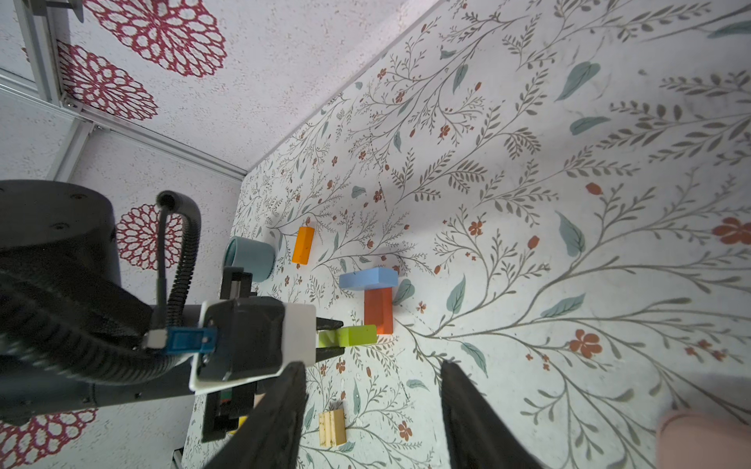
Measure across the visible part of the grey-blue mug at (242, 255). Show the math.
True size ≈ 10.3 cm
Edge pixels: (226, 249), (273, 267)
Size in the image = √((273 - 226)² + (267 - 249)²) = 50 px
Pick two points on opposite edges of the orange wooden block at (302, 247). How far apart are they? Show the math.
True size ≈ 5.7 cm
Edge pixels: (299, 263), (307, 227)
Size in the image = √((307 - 299)² + (263 - 227)²) = 37 px
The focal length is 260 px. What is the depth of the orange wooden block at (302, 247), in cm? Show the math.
Distance from the camera = focal length × true size / size in the image = 260 × 5.7 / 37 = 40.1 cm
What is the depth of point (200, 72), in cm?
53.5
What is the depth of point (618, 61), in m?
0.189
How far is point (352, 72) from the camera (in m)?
0.509
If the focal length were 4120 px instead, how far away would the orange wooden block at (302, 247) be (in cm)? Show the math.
Distance from the camera = focal length × true size / size in the image = 4120 × 5.7 / 37 = 634.7 cm
